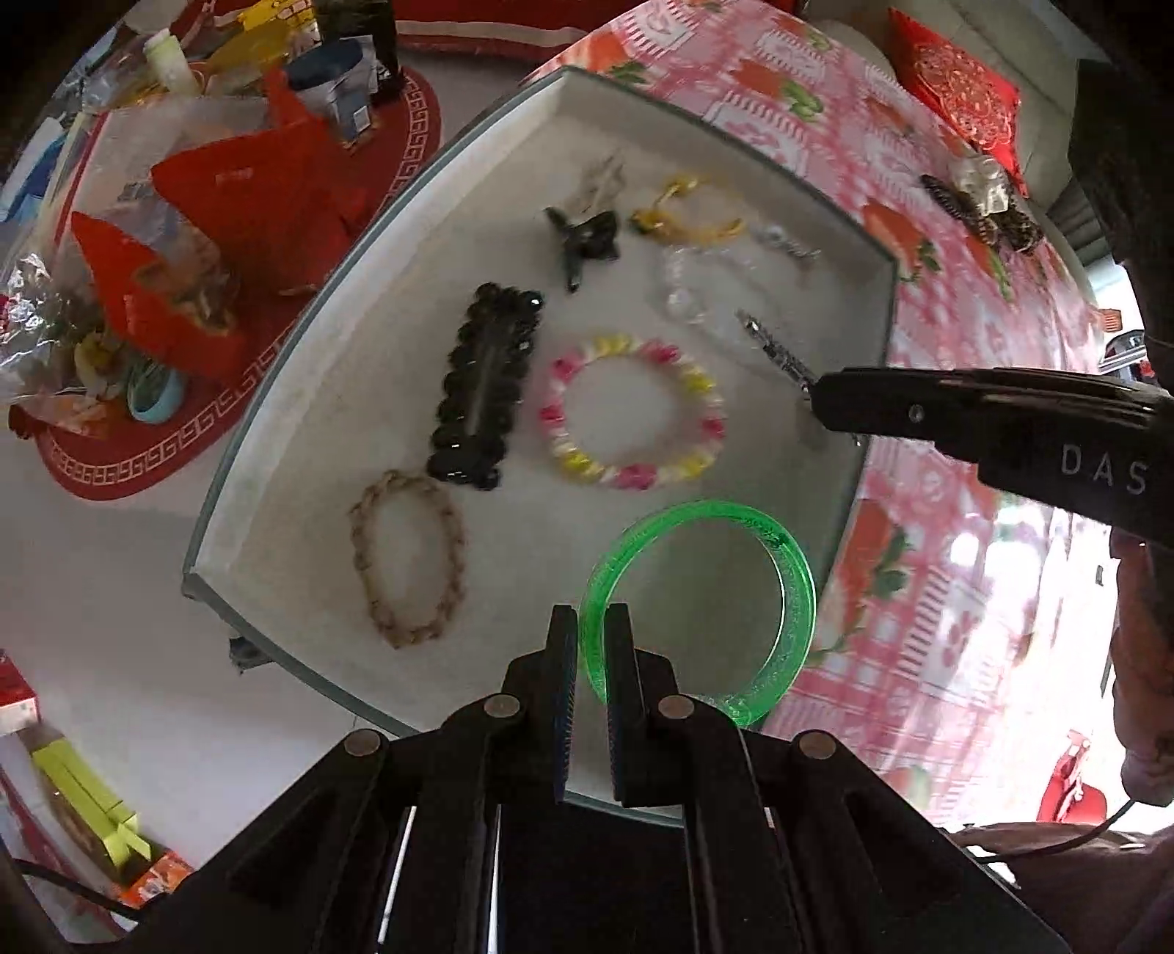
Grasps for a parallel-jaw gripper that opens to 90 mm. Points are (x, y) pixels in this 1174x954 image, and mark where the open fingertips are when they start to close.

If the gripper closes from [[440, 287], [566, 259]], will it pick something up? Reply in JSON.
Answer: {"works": false, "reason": "finger_hits_object"}

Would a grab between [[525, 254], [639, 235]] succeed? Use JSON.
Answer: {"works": true}

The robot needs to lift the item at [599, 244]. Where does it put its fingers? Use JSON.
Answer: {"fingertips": [[531, 256], [638, 243]]}

